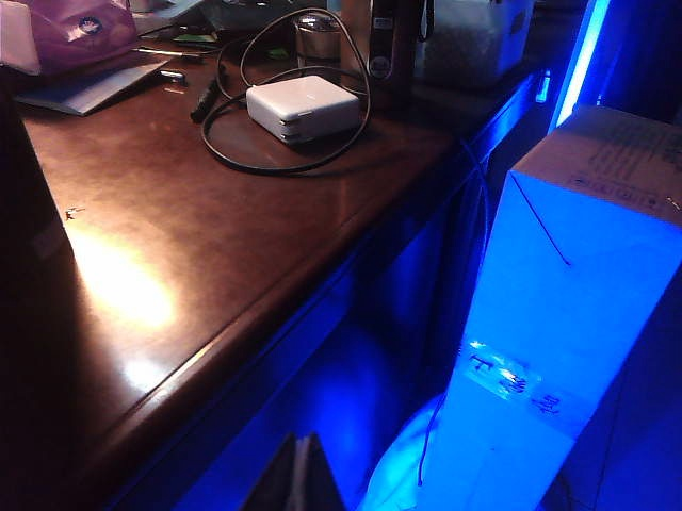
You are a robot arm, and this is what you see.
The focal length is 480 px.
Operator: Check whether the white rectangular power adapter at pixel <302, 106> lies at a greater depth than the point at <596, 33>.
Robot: no
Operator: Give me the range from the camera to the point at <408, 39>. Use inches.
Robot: That's 17.5in.
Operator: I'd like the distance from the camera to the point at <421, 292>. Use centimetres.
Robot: 86.5cm, roughly.
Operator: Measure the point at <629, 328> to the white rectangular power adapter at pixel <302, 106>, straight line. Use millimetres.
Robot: It's about 297mm.
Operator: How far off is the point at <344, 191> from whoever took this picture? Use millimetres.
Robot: I'd say 358mm.
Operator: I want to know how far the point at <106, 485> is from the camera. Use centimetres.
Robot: About 18.7cm.
